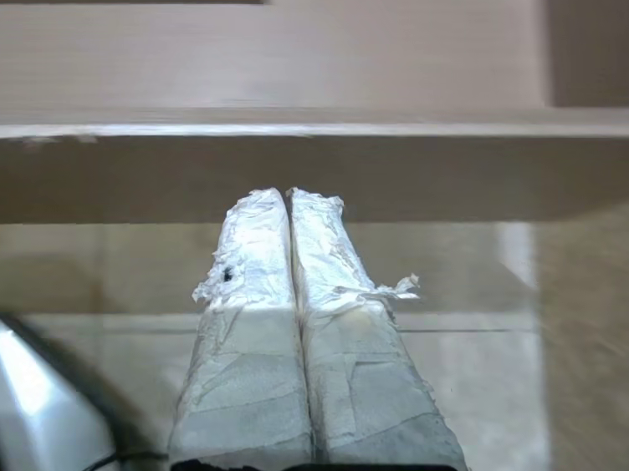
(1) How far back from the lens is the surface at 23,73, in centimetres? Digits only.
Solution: 44.0
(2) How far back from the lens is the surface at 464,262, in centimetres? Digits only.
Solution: 74.0
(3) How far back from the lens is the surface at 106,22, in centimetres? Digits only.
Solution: 46.1
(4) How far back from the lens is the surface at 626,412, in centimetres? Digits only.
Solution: 60.1
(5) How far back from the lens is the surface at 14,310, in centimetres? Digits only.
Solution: 65.2
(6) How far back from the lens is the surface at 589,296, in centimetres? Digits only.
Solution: 66.2
